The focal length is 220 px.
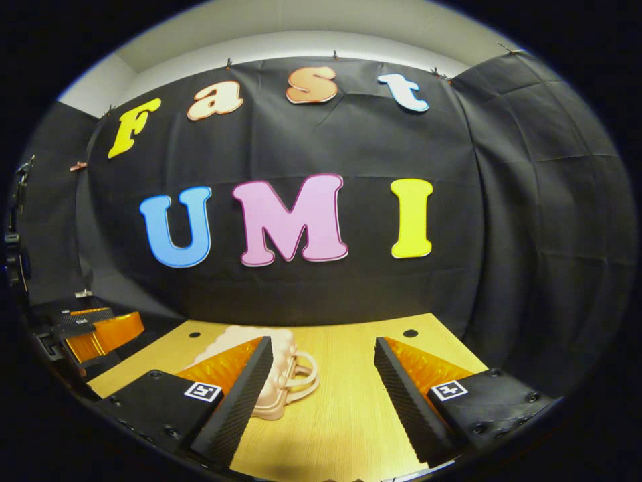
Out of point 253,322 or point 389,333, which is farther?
point 253,322

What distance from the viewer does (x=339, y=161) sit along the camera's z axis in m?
0.65

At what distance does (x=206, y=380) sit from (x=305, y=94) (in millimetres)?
880

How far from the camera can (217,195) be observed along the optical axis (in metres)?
0.62

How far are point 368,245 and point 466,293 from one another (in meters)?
0.55

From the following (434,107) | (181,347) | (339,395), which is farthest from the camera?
(434,107)

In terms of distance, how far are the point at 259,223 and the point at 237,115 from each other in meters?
0.46

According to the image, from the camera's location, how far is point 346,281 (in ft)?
2.34

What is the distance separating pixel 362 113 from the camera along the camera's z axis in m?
0.64

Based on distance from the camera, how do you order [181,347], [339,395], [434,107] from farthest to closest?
1. [434,107]
2. [181,347]
3. [339,395]

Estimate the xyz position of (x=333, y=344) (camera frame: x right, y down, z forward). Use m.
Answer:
(0.044, 0.400, 0.653)

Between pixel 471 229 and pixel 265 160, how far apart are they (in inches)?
32.98

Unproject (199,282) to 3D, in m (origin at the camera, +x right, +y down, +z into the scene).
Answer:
(-0.443, 0.170, 0.677)

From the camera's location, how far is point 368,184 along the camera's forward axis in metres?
0.67

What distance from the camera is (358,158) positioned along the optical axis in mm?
656

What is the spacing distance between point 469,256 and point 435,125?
0.63 m

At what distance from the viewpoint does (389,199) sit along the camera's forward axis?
67.9 cm

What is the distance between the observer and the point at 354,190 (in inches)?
26.16

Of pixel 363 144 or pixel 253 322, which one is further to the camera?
pixel 253 322

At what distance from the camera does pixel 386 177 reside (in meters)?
0.67

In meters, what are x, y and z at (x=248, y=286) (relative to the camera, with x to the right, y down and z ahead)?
(-0.251, 0.179, 0.693)

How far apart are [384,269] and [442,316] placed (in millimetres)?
414

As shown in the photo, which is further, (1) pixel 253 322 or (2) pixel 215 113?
(1) pixel 253 322
